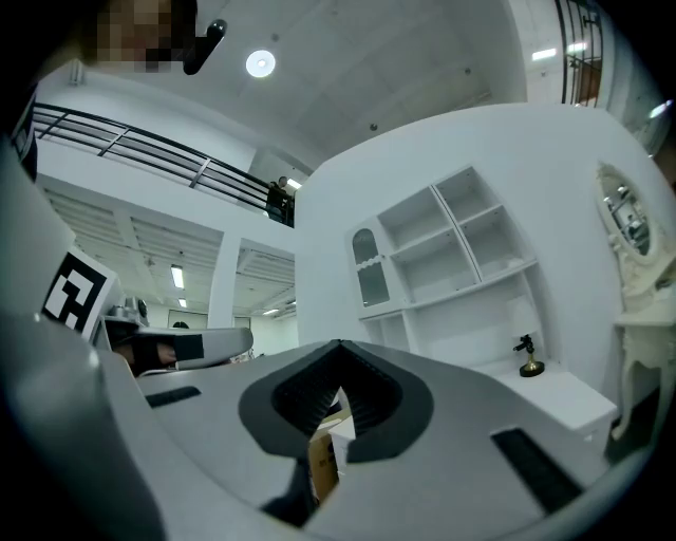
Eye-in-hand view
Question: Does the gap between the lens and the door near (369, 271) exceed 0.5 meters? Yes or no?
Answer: Yes.

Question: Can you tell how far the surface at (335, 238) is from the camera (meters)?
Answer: 1.698 meters.

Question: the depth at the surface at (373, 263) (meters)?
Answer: 0.974 meters.

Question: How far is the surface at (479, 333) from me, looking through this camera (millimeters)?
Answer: 699 millimeters.

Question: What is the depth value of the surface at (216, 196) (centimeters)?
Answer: 189.7 centimeters.

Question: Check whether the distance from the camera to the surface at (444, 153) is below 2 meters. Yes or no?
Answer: Yes.

